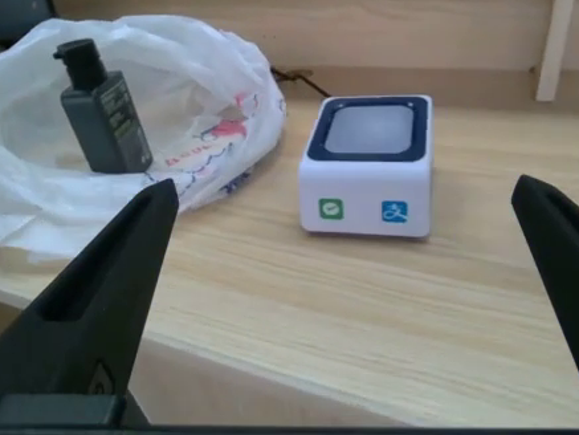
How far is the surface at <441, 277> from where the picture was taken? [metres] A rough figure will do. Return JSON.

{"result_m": 0.29}

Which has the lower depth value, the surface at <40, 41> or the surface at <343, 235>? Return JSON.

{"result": "surface at <343, 235>"}

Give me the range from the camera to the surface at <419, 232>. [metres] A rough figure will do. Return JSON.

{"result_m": 0.31}

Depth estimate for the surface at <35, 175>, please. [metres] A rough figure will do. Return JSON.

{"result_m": 0.40}

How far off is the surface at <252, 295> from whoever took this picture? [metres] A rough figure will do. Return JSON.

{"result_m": 0.30}

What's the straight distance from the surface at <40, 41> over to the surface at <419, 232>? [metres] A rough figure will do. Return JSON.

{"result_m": 0.41}

